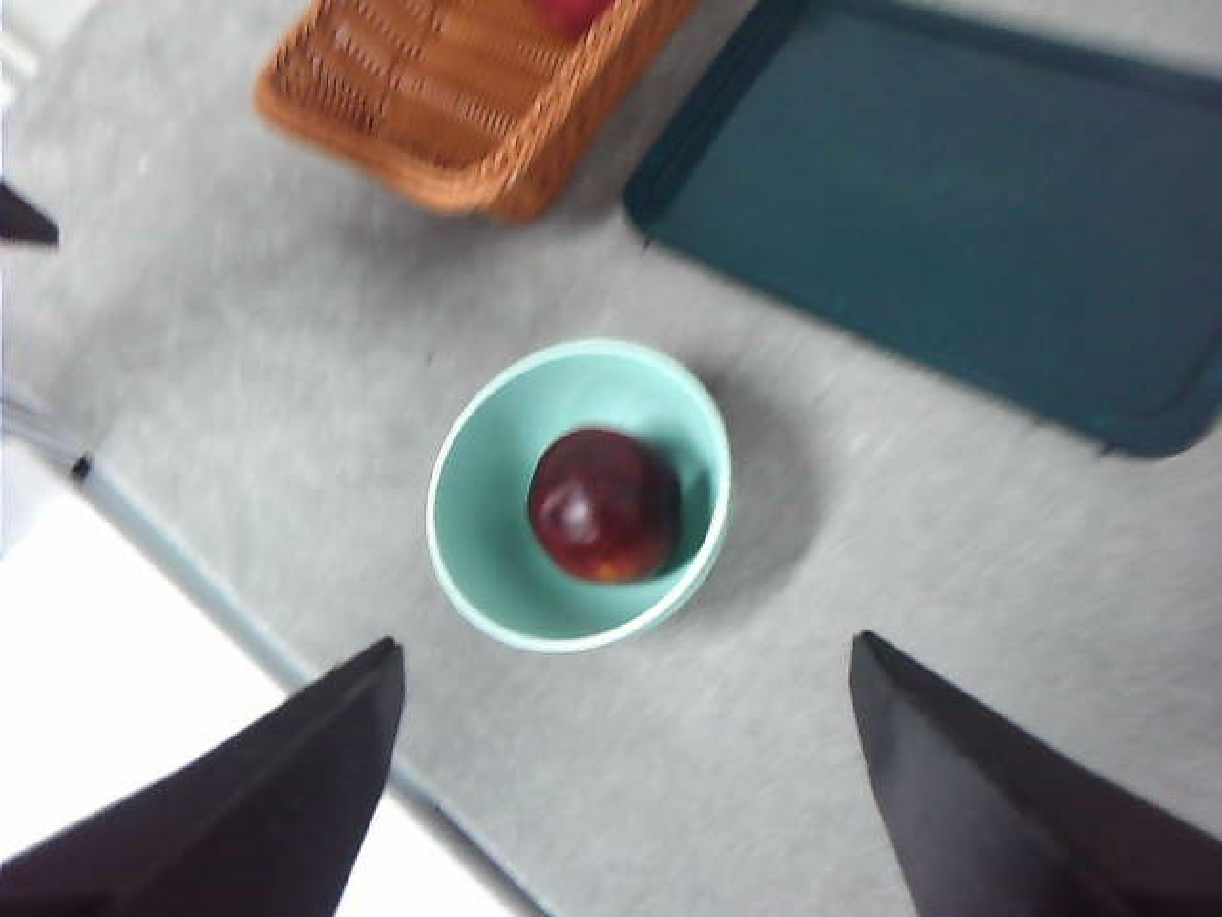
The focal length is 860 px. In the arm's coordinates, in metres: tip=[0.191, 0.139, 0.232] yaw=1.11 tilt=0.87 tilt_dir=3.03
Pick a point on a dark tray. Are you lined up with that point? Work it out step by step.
Dark tray: pixel (990, 199)
Spot straight below the gripper: (848, 780)
Gap right in the image ≈ 0.080 m
Gap up in the image ≈ 0.223 m
Image right, in the arm's axes = (cos(yaw), sin(yaw)) = (cos(1.11), sin(1.11)) = (0.445, 0.896)
Image up, in the arm's axes = (-sin(yaw), cos(yaw)) = (-0.896, 0.445)
Move = gap right · image right + gap up · image up = 0.080 · (0.445, 0.896) + 0.223 · (-0.896, 0.445) = (-0.164, 0.171) m
New position = tip + move = (0.191, 0.139) + (-0.164, 0.171) = (0.027, 0.310) m
Distance to move = √((-0.164)² + 0.171²) = 0.237 m
Lined up (within 0.02 m)? 0.237 ≥ 0.02, so no
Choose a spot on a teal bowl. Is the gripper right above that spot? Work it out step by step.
Teal bowl: pixel (625, 386)
Spot straight below the gripper: (848, 780)
Gap right in the image ≈ -0.064 m
Gap up in the image ≈ 0.140 m
Image right, in the arm's axes = (cos(yaw), sin(yaw)) = (cos(1.11), sin(1.11)) = (0.445, 0.896)
Image up, in the arm's axes = (-sin(yaw), cos(yaw)) = (-0.896, 0.445)
Move = gap right · image right + gap up · image up = -0.064 · (0.445, 0.896) + 0.140 · (-0.896, 0.445) = (-0.154, 0.005) m
New position = tip + move = (0.191, 0.139) + (-0.154, 0.005) = (0.037, 0.144) m
Distance to move = √((-0.154)² + 0.005²) = 0.154 m
Lined up (within 0.02 m)? 0.154 ≥ 0.02, so no
